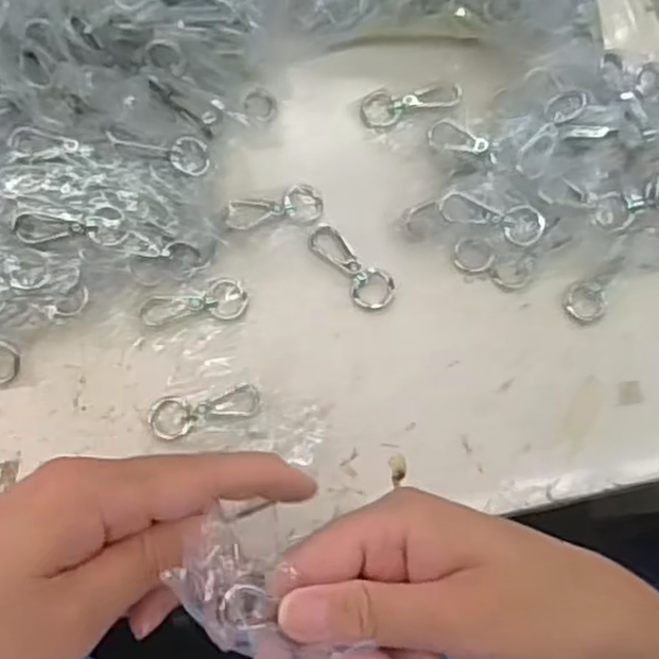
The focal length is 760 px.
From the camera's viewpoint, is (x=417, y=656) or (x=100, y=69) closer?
(x=417, y=656)

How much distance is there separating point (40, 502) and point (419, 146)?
301 mm

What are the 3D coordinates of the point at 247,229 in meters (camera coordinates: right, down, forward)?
(-0.046, -0.054, 0.413)

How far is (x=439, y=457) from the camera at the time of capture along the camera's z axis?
0.399 m

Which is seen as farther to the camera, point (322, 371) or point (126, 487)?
point (322, 371)

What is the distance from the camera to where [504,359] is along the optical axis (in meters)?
0.424

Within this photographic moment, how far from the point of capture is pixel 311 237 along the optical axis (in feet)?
1.385

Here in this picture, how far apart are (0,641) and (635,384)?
0.341 m

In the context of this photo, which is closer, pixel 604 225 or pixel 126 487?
pixel 126 487

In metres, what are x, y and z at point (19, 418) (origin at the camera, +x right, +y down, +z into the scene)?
(-0.160, 0.046, 0.372)

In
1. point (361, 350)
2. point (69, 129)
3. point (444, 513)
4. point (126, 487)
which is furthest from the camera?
point (361, 350)

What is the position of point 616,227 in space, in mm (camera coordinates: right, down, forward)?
(154, -55, 437)

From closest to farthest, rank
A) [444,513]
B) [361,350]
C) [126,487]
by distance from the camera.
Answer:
[126,487] < [444,513] < [361,350]

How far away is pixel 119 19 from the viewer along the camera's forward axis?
0.392m

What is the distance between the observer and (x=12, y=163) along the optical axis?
0.361 metres

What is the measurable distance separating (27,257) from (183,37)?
0.144 metres

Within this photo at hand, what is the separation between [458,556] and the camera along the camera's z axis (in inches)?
10.90

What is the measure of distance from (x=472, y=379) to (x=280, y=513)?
0.416 ft

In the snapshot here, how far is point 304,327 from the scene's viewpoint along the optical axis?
1.347ft

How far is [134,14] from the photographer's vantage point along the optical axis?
1.280 feet

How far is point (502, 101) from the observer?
0.438 metres

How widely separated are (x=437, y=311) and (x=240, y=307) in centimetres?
10.8

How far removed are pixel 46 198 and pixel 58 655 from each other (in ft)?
0.730
